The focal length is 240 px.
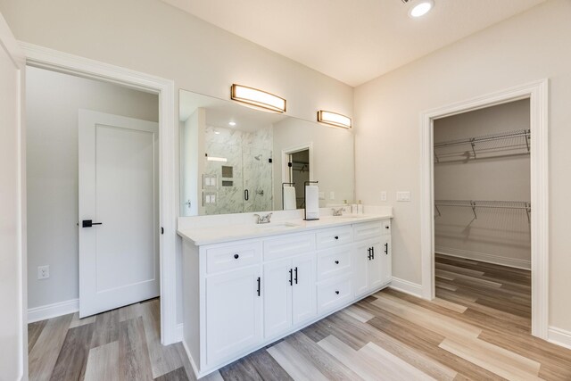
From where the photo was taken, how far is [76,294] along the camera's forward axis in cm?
229

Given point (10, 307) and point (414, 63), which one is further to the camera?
point (414, 63)

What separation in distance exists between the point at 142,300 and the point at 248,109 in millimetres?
2279

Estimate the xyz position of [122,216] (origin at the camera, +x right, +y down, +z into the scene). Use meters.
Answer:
(-1.67, 0.27, 2.43)

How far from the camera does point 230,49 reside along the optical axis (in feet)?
7.02

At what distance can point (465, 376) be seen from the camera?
1475mm

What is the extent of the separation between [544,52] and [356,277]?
240cm

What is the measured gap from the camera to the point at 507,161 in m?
3.46

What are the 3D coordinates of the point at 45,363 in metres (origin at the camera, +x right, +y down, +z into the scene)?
(-1.62, 1.17, 1.61)

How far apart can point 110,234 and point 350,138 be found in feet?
9.77

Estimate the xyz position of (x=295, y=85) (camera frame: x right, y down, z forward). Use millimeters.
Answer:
(113, -1164, 2619)

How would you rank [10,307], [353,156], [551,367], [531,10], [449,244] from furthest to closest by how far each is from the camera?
[449,244] → [353,156] → [531,10] → [551,367] → [10,307]

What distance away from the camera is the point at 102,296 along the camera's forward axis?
2287mm

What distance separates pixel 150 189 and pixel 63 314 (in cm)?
137

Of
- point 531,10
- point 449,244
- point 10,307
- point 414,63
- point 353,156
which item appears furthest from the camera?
point 449,244

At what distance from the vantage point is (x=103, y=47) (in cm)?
160

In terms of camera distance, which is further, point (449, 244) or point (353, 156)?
point (449, 244)

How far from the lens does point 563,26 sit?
1.76 m

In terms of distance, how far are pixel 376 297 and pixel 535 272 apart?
1.33 m

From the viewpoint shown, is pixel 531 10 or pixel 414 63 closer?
pixel 531 10

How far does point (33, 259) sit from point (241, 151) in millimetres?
2088

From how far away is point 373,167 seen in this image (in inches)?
118

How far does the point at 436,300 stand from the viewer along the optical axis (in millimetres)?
2502
